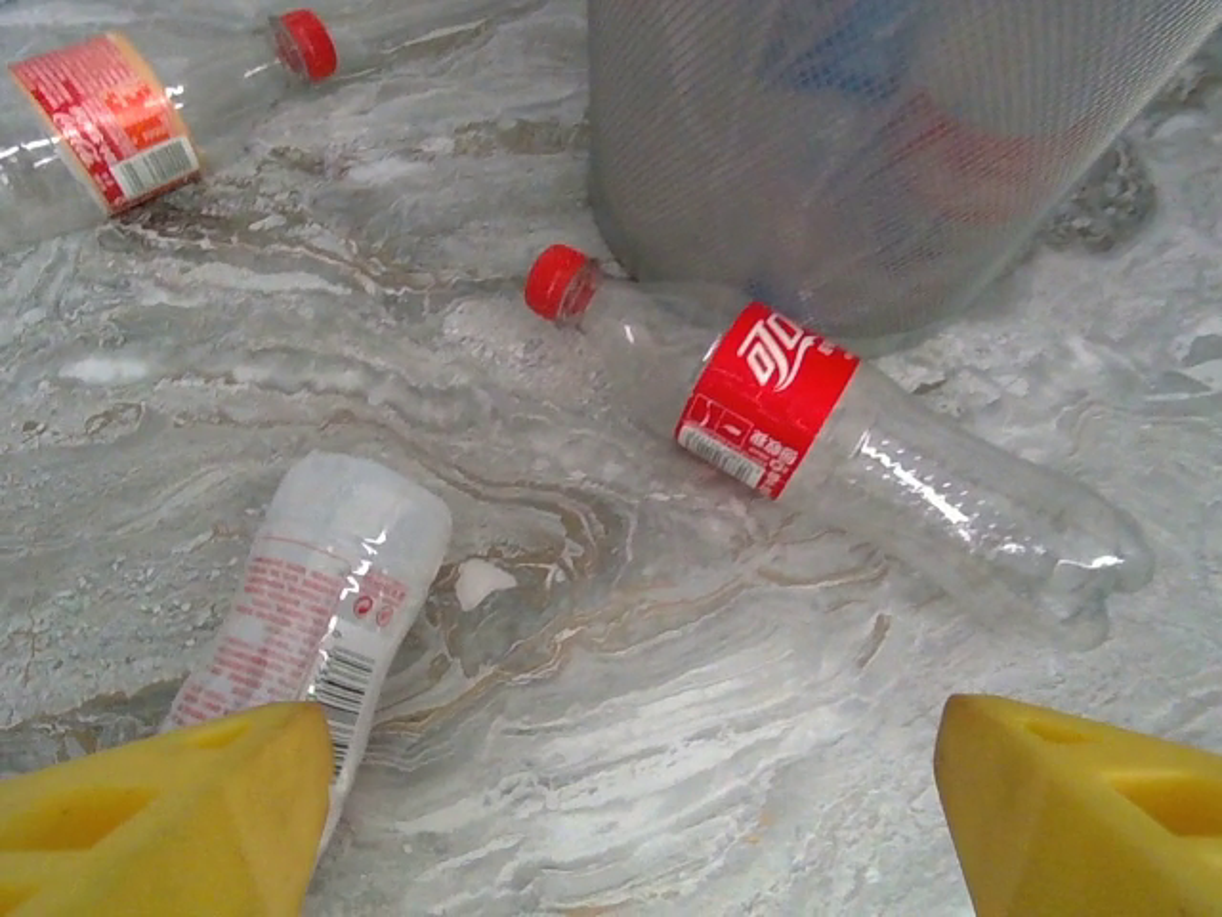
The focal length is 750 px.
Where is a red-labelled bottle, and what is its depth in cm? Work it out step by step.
Location: (764, 392)
Endpoints: (532, 269), (1108, 593)
Size in pixels = sqrt((1108 - 532)^2 + (593 - 269)^2) = 661 px
Actual size ≈ 23.7 cm
Depth = focal length * actual size / size in pixels = 750 * 23.7 / 661 = 26.9 cm
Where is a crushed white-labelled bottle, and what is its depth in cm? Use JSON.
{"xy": [325, 591], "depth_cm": 21.4}
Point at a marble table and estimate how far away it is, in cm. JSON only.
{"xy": [631, 650], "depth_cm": 27.0}
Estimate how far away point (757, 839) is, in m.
0.245
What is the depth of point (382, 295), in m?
0.333
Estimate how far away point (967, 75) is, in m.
0.216
